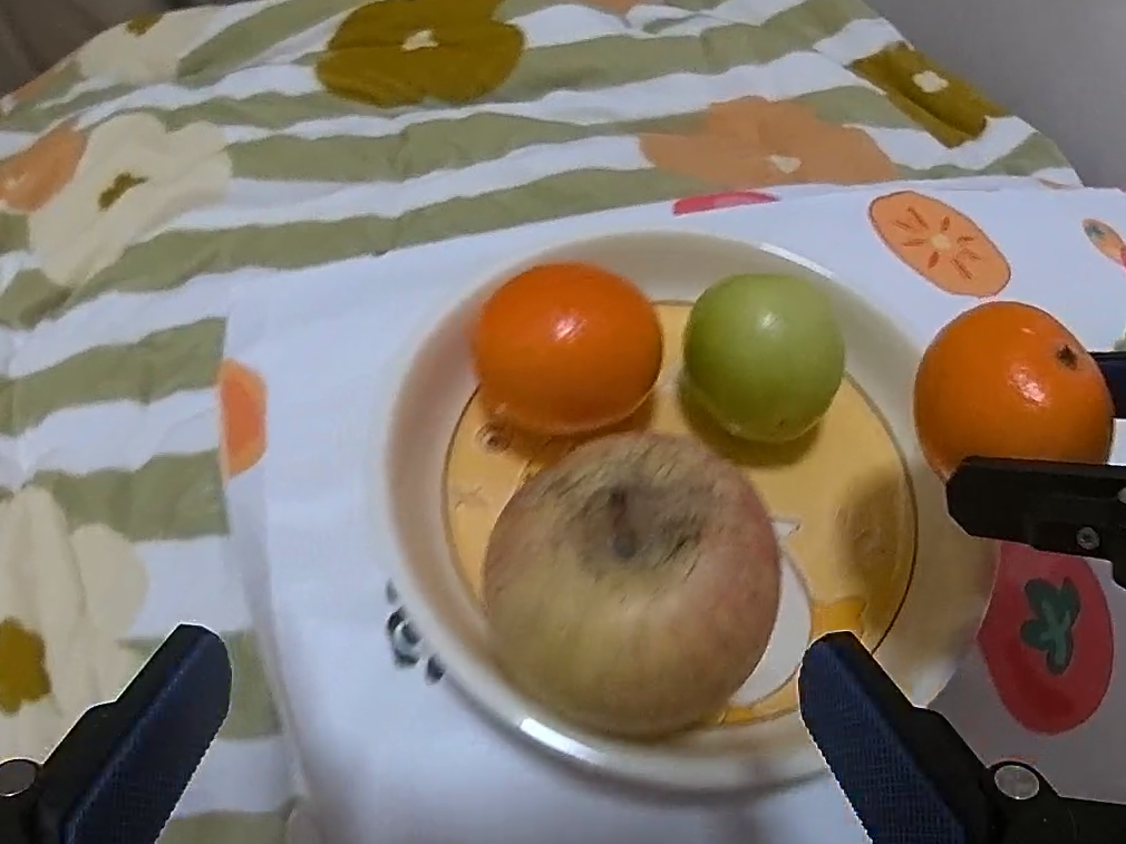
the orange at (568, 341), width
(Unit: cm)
6 cm
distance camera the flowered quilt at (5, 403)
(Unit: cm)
51 cm
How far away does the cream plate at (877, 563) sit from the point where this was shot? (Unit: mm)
199 mm
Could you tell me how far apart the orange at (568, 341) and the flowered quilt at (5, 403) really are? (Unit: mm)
581 mm
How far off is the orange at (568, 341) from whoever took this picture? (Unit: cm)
20 cm
